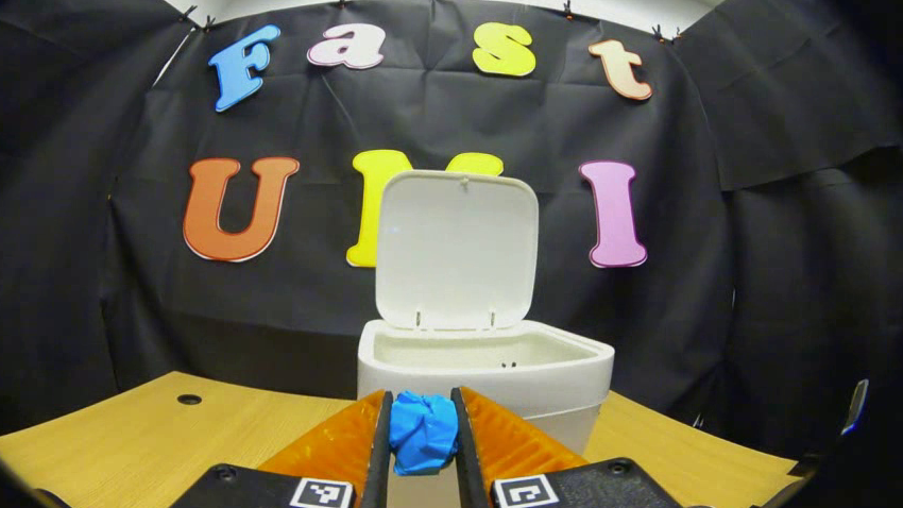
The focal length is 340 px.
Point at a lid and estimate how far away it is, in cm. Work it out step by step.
Position in the image: (458, 217)
Edge pixels: (377, 246), (536, 256)
Span in pixels = √((536 - 377)² + (256 - 246)²) = 159 px
Physical span ≈ 17.8 cm
Depth = focal length × physical span / span in pixels = 340 × 17.8 / 159 = 38.1 cm
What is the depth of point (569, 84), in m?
0.750
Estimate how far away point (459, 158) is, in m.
0.728
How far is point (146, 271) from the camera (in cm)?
59.4
